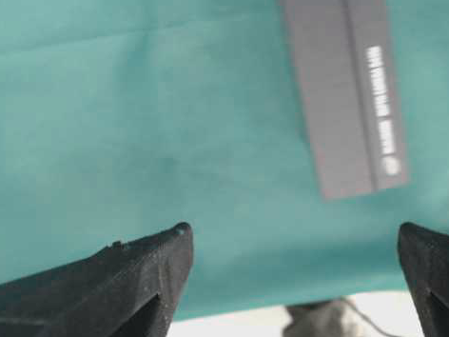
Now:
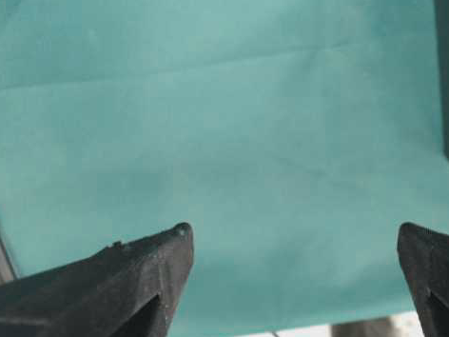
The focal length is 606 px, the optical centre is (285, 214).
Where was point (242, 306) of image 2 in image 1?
hidden
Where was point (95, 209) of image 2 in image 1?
out of view
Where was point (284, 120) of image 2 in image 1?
[130, 109]
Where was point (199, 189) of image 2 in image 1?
[51, 185]
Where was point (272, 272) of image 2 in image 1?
hidden
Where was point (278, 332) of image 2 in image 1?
hidden
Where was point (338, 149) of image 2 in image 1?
[193, 138]
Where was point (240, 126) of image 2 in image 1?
[83, 117]
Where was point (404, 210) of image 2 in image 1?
[274, 198]
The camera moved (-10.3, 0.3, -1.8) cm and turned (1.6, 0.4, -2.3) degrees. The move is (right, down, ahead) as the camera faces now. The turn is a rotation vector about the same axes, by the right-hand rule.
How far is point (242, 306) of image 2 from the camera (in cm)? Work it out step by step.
Same point in image 1: hidden, so can't triangulate
Estimated depth ≈ 49.5 cm
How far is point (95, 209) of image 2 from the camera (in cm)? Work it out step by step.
Same point in image 1: out of view, so can't triangulate
Estimated depth ≈ 43.9 cm
